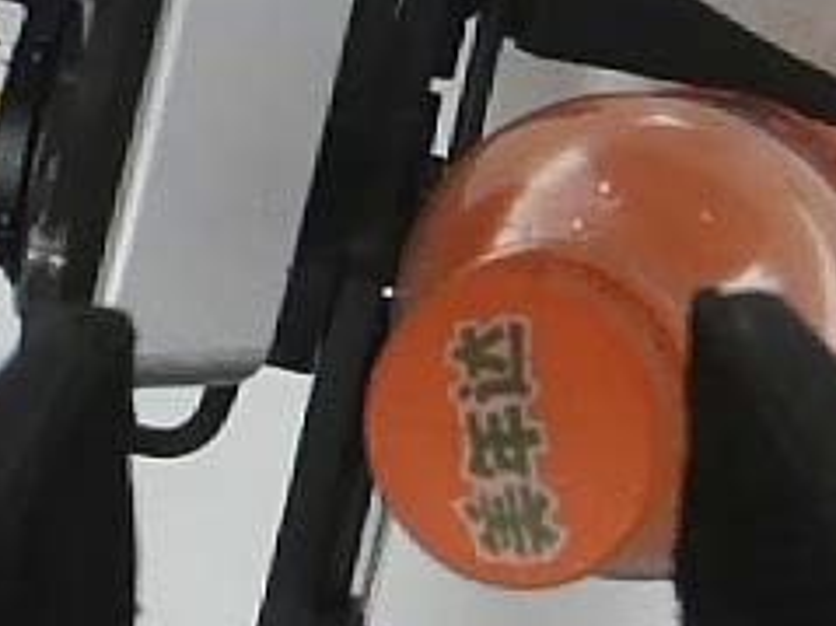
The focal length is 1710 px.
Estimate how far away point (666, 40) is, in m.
0.279
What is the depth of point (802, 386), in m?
0.102
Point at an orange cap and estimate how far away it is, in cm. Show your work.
Pixel: (526, 410)
Endpoints: (526, 253), (526, 585)
Size in pixels = 585 - 253 = 332 px
Physical size ≈ 3.1 cm
Distance from the camera = focal length * physical size / size in pixels = 1710 * 3.1 / 332 = 16.0 cm
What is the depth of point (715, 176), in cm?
20.3
